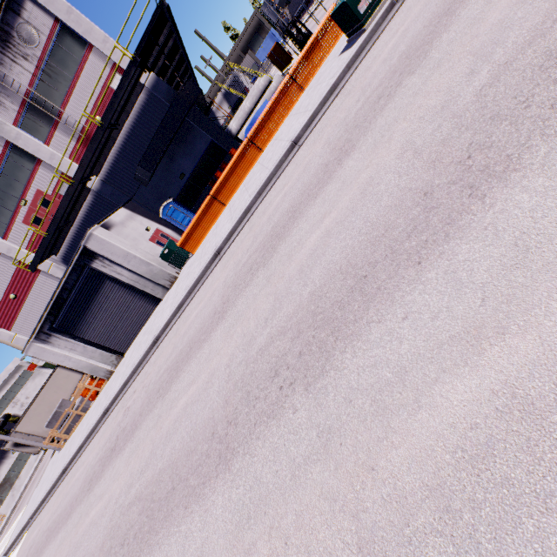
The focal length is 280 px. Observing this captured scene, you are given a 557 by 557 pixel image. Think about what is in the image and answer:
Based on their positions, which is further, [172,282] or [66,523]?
[172,282]

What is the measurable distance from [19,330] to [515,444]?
1293 inches

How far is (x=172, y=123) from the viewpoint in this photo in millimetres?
18297

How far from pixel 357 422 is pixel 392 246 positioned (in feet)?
6.94

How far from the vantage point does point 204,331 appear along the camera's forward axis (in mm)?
8094

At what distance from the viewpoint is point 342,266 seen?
4.21 m

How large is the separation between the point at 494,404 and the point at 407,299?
1.22m

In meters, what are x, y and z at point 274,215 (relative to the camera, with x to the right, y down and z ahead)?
(-0.12, -1.85, 8.18)

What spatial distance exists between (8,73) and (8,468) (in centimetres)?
4751

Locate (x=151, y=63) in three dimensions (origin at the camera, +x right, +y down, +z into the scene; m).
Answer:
(-8.04, -13.67, 17.67)

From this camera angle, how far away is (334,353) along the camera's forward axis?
344cm

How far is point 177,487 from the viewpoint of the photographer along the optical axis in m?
4.88

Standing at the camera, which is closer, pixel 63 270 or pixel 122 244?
pixel 122 244

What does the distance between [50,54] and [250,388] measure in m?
23.7

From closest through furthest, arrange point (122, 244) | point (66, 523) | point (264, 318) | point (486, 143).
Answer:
1. point (486, 143)
2. point (264, 318)
3. point (66, 523)
4. point (122, 244)

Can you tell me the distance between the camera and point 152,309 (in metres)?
17.1

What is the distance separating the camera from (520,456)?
1729 millimetres

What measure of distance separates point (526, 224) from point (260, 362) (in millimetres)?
3875

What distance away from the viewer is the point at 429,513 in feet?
6.38

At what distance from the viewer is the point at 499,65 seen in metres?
3.63

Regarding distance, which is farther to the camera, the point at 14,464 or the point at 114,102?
the point at 14,464

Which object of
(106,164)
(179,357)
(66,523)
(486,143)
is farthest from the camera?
(106,164)

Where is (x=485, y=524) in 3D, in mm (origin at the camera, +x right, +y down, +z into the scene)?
(1267, 1507, 1707)
